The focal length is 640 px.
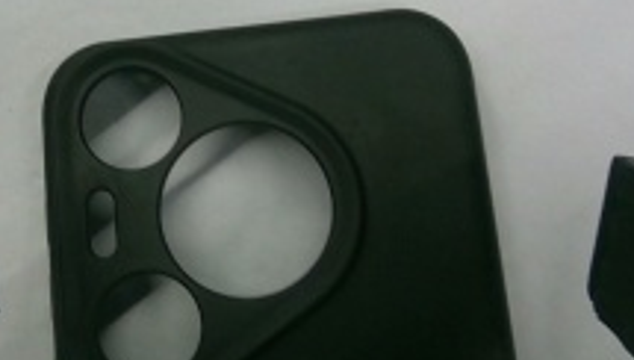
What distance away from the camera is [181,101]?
11.2 cm

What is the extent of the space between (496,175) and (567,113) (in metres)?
0.02

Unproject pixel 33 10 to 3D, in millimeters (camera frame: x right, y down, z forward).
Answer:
(-56, -34, 120)

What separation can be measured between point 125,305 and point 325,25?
2.47 inches

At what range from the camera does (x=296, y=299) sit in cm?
10.9

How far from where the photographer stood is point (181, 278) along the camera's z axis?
0.11m

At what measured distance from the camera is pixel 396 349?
111 millimetres

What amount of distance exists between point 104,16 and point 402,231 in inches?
2.75

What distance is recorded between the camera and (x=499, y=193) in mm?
122

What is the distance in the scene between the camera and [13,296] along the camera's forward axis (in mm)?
114

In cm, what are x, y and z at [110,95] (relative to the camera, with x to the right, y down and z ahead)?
(-4.0, -1.6, 11.9)

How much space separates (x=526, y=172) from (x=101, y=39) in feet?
0.28

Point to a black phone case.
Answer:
(381,270)

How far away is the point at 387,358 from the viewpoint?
110 millimetres

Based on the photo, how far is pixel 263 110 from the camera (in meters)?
0.11
